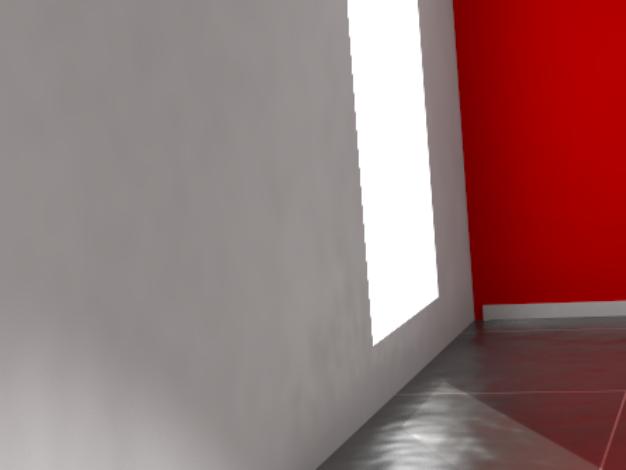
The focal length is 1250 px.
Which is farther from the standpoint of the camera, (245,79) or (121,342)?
(245,79)

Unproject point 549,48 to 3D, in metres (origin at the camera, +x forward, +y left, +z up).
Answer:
(7.44, -1.43, 1.13)

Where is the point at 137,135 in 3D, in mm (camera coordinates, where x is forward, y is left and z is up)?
(3603, 494, 283)

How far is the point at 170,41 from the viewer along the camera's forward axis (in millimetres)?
3832

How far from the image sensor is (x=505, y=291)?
7.71 meters

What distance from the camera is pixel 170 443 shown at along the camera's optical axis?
3736 millimetres

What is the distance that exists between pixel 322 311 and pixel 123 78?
1785 millimetres

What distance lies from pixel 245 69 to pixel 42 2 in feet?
4.27

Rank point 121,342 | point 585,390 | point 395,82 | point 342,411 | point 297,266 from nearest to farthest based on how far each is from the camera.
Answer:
1. point 121,342
2. point 297,266
3. point 342,411
4. point 585,390
5. point 395,82

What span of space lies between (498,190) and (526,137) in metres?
0.38

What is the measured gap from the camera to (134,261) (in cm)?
356

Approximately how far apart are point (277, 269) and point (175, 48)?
41.7 inches

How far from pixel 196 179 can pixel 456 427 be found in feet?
6.35

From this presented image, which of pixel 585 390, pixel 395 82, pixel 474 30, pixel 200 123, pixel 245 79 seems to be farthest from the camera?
pixel 474 30

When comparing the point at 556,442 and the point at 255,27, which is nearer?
the point at 255,27

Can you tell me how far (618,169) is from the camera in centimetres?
739

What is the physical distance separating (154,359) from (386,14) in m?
3.64

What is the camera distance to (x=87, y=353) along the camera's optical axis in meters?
3.31

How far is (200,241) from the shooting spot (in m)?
3.98

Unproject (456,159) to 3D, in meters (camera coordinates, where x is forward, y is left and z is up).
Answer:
(7.51, -0.87, 0.46)

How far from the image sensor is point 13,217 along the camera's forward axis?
118 inches

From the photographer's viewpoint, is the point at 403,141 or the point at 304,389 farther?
the point at 403,141

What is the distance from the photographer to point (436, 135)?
23.1 ft
